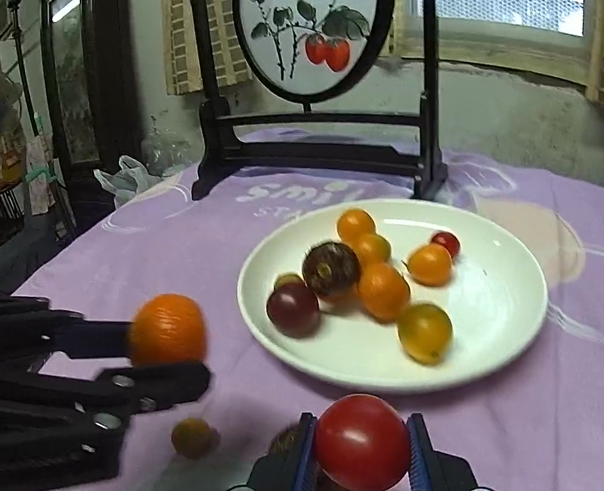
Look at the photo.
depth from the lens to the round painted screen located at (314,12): 43.0 centimeters
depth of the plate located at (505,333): 25.5 centimeters
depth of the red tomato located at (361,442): 9.3 centimeters
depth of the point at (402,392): 23.8 centimeters
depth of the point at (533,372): 23.0 centimeters
